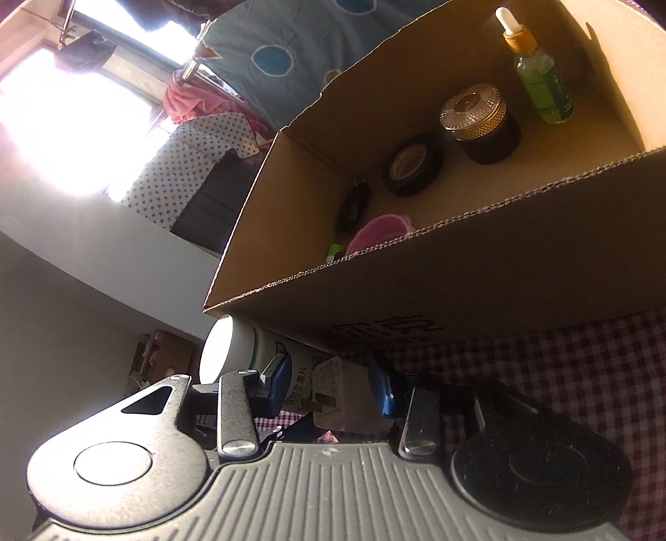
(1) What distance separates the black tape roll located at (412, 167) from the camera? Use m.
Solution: Roughly 0.254 m.
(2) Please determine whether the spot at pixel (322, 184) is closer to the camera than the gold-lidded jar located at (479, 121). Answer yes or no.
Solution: No.
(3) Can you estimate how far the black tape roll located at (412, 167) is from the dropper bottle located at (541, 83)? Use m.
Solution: Roughly 0.137 m.
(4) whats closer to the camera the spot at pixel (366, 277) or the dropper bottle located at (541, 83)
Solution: The spot at pixel (366, 277).
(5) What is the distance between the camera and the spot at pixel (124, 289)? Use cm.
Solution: Roughly 74.0 cm.
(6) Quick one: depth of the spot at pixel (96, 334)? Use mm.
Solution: Roughly 1050 mm.
